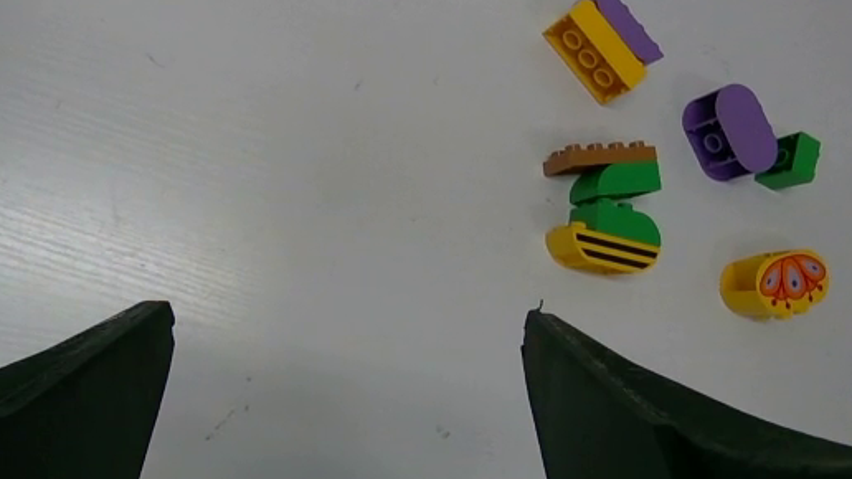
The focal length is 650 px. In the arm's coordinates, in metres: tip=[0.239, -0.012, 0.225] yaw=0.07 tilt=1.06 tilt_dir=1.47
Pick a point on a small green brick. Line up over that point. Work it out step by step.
Small green brick: pixel (793, 169)
Going straight down, the gripper lands at: (243, 336)
Gap right in the image: about 0.361 m
Gap up in the image: about 0.118 m
Image right, in the arm's axes = (cos(yaw), sin(yaw)) = (cos(0.07), sin(0.07)) = (0.998, 0.070)
Image up, in the arm's axes = (-sin(yaw), cos(yaw)) = (-0.070, 0.998)
Move = gap right * image right + gap up * image up = 0.361 * (0.998, 0.070) + 0.118 * (-0.070, 0.998) = (0.352, 0.143) m
Target = tip + move = (0.239, -0.012) + (0.352, 0.143) = (0.591, 0.131) m
Length of the move = sqrt(0.352^2 + 0.143^2) = 0.380 m
Lined up before the move (within 0.02 m)? 0.380 >= 0.02, so no
